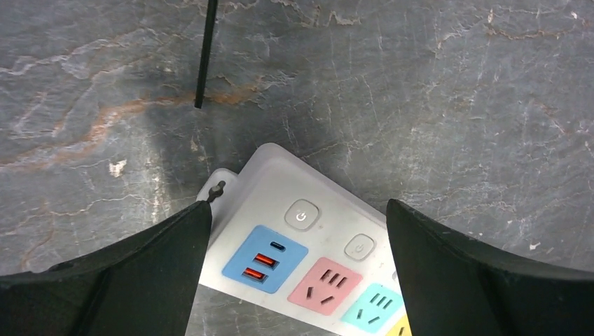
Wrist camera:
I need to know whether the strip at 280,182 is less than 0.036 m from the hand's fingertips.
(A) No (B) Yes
(B) Yes
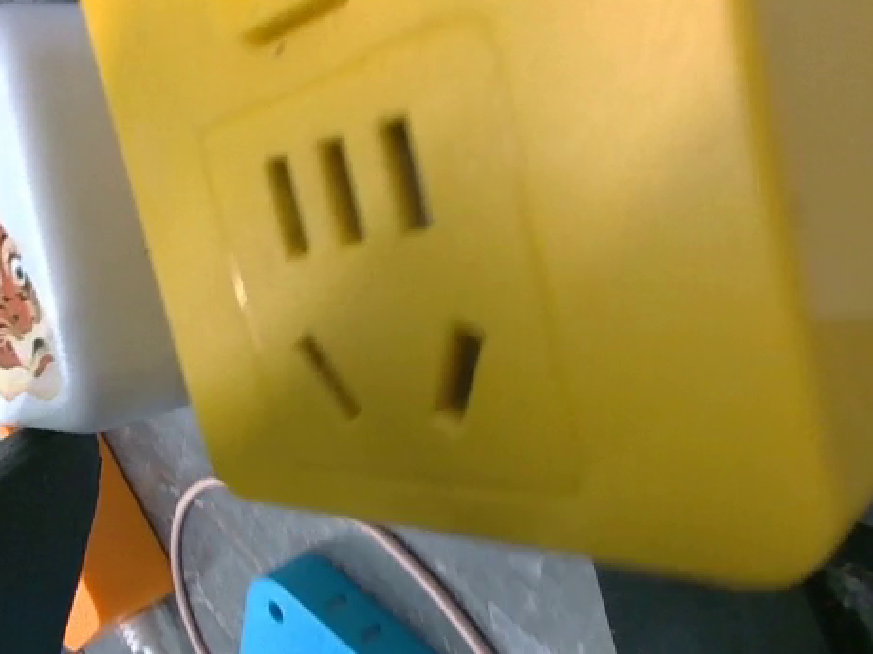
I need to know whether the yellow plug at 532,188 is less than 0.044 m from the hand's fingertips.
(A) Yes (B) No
(B) No
